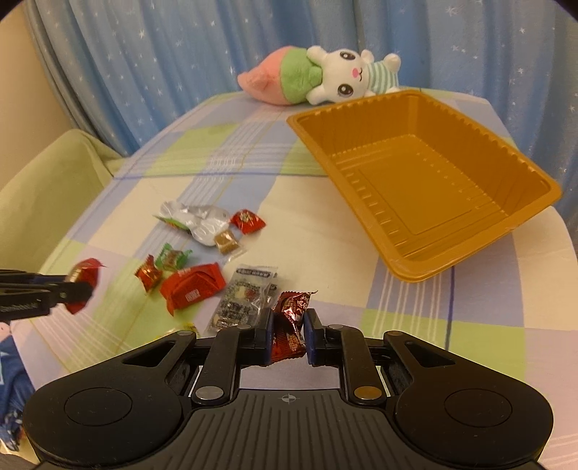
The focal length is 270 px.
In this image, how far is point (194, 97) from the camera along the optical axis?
848mm

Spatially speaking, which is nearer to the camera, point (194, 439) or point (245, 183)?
point (194, 439)

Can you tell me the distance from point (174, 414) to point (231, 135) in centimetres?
51.5

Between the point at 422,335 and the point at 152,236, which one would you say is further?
the point at 152,236

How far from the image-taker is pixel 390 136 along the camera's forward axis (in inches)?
14.04

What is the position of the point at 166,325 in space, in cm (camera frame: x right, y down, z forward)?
(-12.0, 7.4, 24.1)

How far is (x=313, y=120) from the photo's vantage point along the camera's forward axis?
0.326m

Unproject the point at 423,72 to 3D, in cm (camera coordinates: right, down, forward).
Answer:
(36.3, -47.8, 54.3)

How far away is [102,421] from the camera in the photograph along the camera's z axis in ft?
0.127

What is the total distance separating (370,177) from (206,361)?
296 millimetres

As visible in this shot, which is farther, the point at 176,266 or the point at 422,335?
the point at 176,266

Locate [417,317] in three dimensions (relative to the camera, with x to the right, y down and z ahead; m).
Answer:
(0.105, 0.054, 0.196)

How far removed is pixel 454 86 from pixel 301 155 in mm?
500

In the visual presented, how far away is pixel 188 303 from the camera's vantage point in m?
0.244

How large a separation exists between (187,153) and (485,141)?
0.495 m

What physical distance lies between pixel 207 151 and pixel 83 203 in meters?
1.060

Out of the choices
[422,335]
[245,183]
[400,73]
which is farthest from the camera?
[400,73]

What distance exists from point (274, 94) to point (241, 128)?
0.101m

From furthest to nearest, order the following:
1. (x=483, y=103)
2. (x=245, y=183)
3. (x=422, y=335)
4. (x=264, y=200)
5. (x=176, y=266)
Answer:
1. (x=483, y=103)
2. (x=245, y=183)
3. (x=264, y=200)
4. (x=176, y=266)
5. (x=422, y=335)

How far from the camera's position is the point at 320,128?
33.3 cm

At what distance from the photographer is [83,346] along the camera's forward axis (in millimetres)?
241

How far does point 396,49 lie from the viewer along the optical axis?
541 millimetres

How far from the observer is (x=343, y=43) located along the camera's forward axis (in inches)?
20.32
